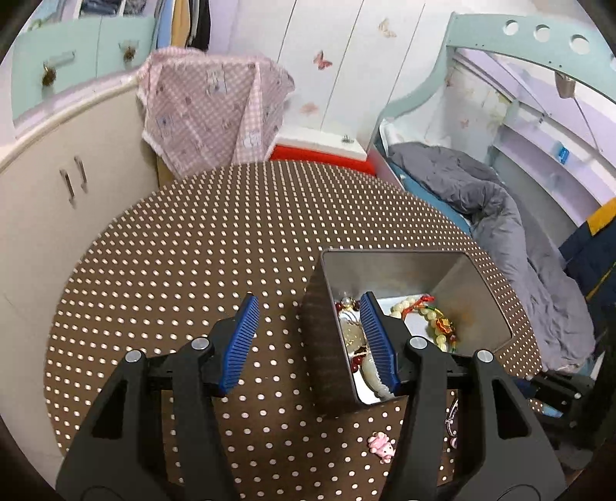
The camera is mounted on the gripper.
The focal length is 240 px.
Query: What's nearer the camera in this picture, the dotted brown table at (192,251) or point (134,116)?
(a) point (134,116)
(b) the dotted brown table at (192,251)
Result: b
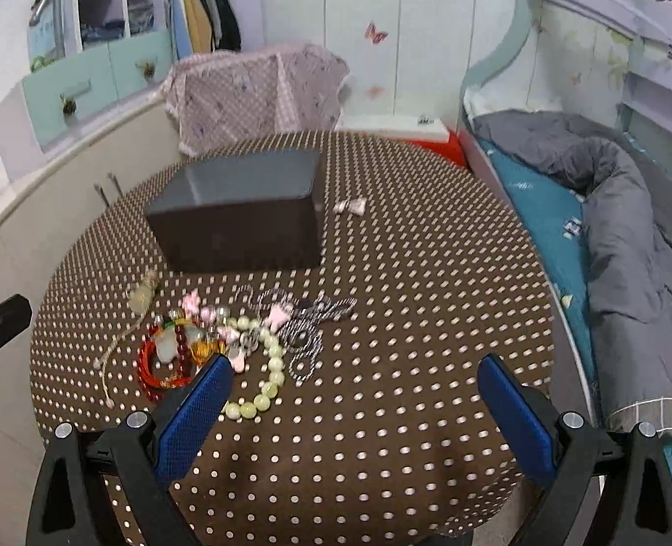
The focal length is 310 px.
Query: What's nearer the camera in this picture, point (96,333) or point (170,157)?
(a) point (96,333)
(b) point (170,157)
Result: a
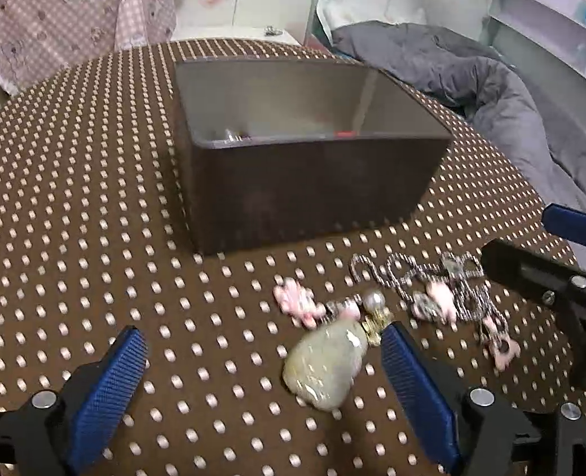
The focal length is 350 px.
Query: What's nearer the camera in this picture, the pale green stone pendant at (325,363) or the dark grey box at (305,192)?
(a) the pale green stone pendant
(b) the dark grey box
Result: a
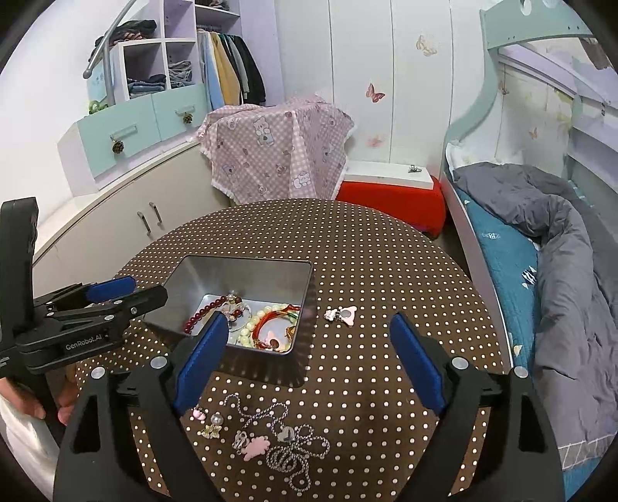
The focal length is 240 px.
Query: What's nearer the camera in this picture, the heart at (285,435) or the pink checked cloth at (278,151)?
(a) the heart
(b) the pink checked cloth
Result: a
